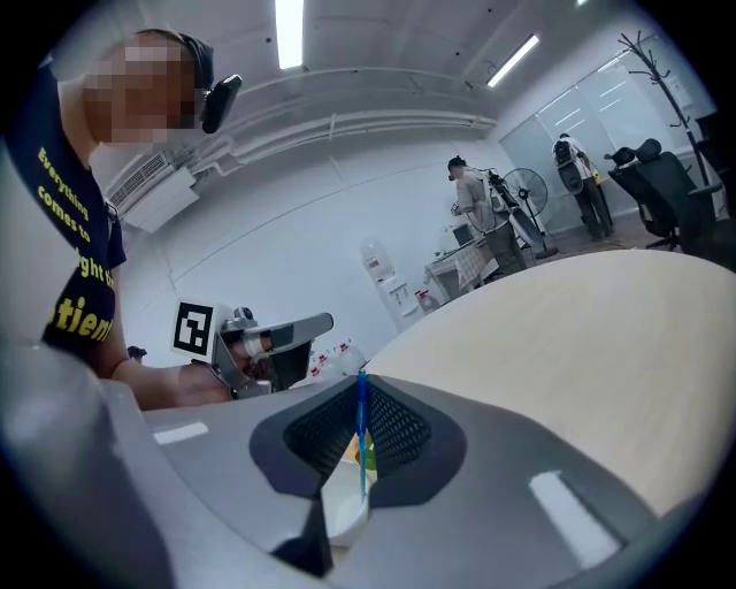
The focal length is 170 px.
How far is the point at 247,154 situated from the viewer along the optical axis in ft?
4.491

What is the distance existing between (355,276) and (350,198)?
1.031m

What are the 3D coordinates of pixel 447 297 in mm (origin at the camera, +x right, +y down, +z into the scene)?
(1133, 74, 2319)

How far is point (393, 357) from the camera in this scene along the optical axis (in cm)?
54.2

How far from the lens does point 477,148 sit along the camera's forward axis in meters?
2.764

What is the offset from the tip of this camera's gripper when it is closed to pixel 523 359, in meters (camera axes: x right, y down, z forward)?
(0.309, 0.077, 0.150)

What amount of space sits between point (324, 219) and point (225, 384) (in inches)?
84.59

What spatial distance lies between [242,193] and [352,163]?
154.1 cm

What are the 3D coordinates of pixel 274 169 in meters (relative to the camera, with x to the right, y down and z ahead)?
(-1.244, -1.640, 1.887)

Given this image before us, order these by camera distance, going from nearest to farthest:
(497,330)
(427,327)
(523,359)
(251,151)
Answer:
(523,359), (497,330), (427,327), (251,151)

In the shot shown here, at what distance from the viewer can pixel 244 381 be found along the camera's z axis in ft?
0.537

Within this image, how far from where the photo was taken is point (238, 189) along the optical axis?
1781mm

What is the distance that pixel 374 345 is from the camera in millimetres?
2127

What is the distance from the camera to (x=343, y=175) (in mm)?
2084

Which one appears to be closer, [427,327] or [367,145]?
[427,327]

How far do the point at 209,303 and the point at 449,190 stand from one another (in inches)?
125.93

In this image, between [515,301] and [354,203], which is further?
[354,203]

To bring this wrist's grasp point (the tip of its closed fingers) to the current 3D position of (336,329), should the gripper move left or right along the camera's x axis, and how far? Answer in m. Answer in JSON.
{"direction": "left", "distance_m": 0.360}

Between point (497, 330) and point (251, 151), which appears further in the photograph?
point (251, 151)

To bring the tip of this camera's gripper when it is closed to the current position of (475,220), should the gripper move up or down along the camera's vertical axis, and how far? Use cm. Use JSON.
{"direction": "up", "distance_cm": 80.4}

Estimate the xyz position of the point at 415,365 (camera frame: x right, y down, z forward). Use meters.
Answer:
(0.131, 0.198, 0.443)

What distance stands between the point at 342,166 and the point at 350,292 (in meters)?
1.748

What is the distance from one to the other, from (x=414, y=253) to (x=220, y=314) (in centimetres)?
230.3

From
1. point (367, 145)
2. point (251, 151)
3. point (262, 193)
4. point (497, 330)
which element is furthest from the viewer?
point (367, 145)

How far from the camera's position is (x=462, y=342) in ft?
1.387

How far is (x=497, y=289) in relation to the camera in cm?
56.0

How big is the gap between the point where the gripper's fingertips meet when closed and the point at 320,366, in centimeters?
169.3
